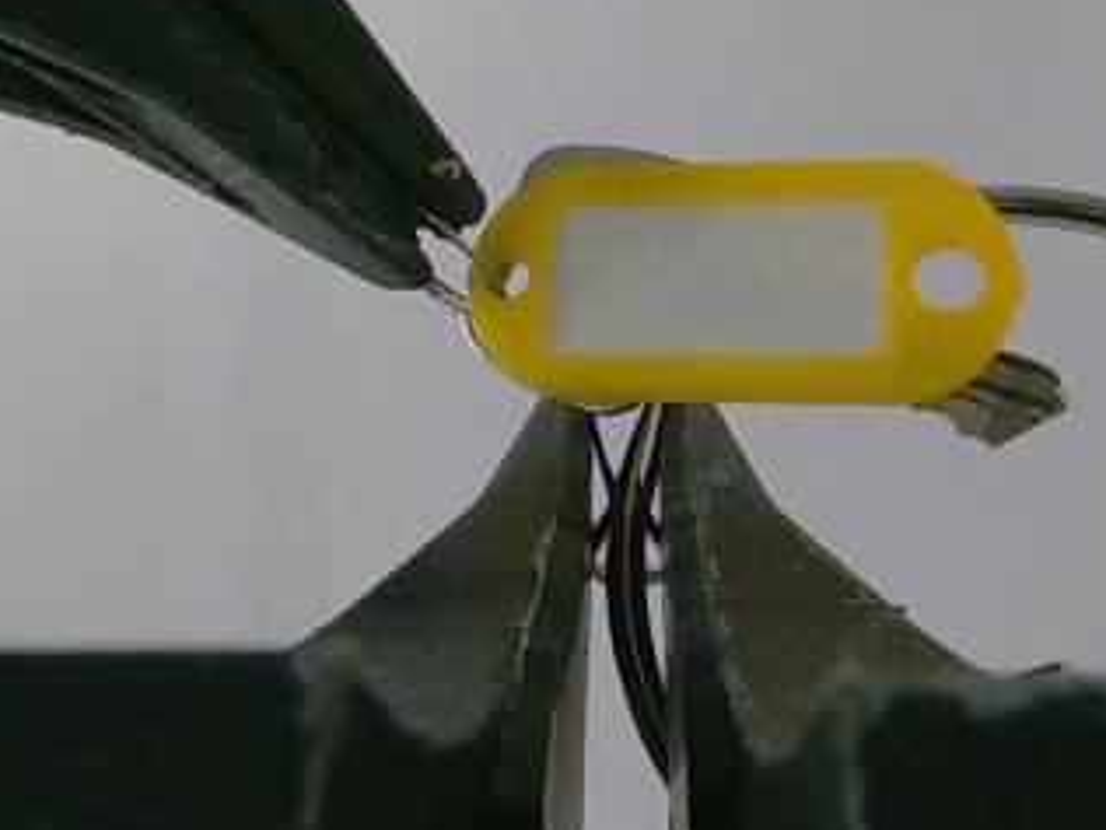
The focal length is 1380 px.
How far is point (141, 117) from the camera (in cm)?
13.0
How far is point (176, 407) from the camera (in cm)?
72.3
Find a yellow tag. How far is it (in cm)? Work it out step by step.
Position in the image: (628, 285)
Endpoints: (470, 283), (1020, 283)
Span in pixels = 1020 - 470 = 550 px
Real span ~ 4.7 cm
Distance from the camera = focal length * real span / span in pixels = 1380 * 4.7 / 550 = 11.8 cm
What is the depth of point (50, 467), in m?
0.746
